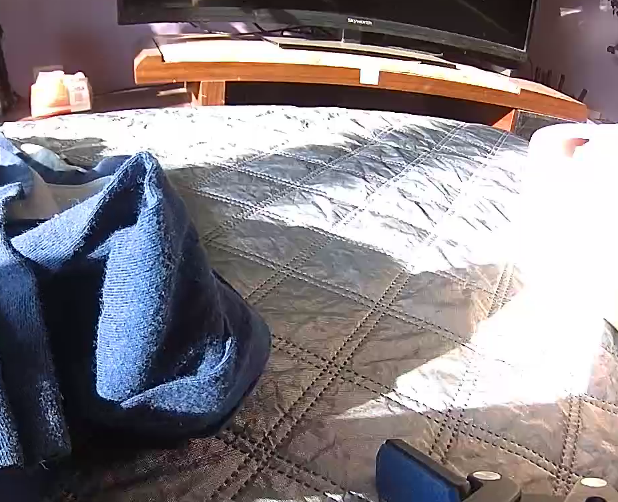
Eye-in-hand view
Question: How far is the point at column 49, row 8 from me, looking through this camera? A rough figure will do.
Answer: 103 centimeters.

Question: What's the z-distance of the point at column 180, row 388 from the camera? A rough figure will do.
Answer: 13 centimeters.

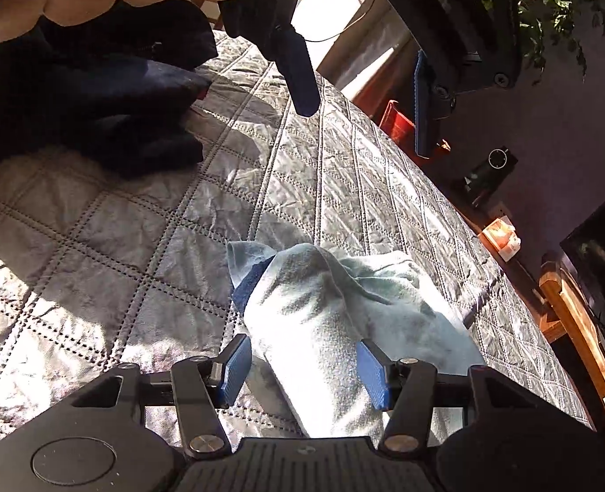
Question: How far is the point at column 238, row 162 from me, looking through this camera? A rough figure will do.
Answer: 27 centimeters.

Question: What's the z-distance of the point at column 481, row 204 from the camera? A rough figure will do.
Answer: 104 centimeters.

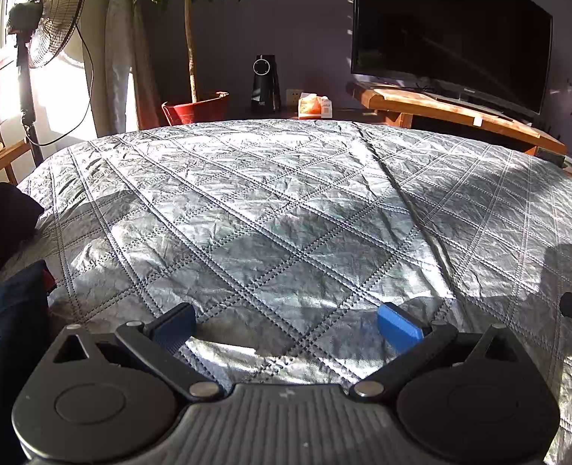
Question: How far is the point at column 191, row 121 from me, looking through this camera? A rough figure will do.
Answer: 87 centimeters.

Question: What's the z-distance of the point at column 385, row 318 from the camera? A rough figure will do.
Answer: 13 centimeters.

